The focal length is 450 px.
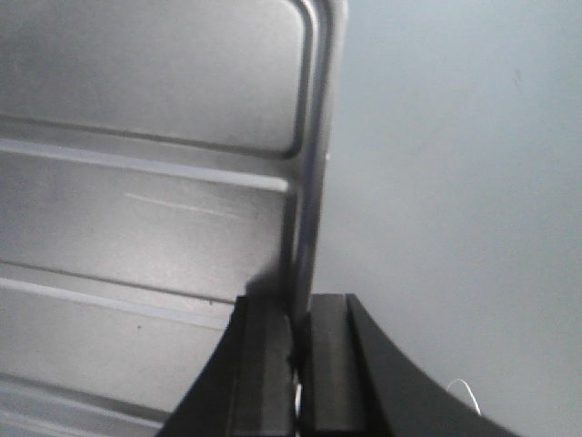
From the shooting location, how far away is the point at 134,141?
0.372 feet

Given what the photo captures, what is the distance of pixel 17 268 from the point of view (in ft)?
0.443

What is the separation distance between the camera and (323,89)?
0.100 metres

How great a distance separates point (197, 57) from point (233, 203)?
0.120ft

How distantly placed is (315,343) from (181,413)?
31 mm

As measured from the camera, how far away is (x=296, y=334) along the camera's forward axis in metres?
0.098

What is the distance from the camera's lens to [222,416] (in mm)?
67

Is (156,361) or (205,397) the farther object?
(156,361)

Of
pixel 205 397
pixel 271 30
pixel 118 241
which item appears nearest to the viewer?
pixel 205 397

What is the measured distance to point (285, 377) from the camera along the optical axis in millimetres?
81

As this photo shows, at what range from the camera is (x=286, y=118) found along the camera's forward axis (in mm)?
105

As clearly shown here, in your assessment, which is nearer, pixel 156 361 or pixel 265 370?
pixel 265 370

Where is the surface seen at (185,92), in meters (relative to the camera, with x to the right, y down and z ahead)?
(-0.025, -0.027, 0.107)

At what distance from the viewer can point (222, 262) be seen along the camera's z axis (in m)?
0.123

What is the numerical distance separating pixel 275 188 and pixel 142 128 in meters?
0.036

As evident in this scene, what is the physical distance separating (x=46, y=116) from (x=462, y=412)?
0.368 ft

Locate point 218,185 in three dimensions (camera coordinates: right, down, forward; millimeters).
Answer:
(-18, -5, 115)
